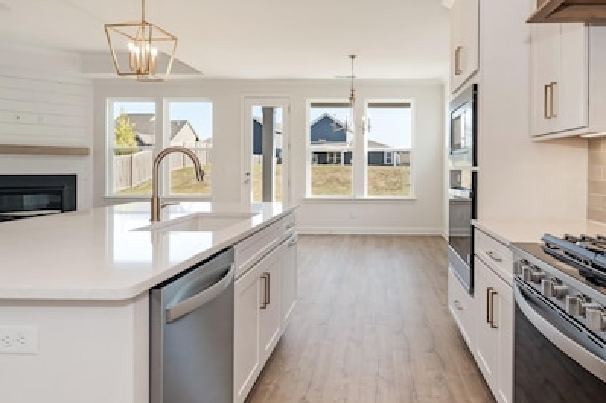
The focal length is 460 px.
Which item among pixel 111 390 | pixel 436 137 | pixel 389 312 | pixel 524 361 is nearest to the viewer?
pixel 111 390

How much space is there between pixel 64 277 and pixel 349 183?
676 centimetres

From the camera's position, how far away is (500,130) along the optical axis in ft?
7.47

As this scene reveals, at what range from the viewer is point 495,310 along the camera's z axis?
1.94 metres

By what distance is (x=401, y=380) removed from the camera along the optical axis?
2463mm

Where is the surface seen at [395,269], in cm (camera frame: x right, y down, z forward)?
(104, 76, 506)

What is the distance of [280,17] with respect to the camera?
4.57m

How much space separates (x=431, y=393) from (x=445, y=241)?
4.91 m

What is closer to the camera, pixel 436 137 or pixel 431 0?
pixel 431 0

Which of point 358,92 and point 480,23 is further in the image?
point 358,92

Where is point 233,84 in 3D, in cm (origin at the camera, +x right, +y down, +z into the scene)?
(-112, -197, 783)

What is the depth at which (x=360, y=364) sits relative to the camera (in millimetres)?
2691

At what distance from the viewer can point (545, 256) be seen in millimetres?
1347

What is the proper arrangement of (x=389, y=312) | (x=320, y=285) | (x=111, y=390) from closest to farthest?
(x=111, y=390) < (x=389, y=312) < (x=320, y=285)

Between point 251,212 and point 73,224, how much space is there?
0.96m

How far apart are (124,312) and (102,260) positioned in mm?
298

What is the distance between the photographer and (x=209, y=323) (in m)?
1.60

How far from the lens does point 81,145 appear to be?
730 centimetres

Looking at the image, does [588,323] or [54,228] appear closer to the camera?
[588,323]

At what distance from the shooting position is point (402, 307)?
3711mm

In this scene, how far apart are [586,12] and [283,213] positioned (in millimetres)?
1843

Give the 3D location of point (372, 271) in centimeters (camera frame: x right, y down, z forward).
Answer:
(77, 76, 502)

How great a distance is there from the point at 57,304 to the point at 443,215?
686cm
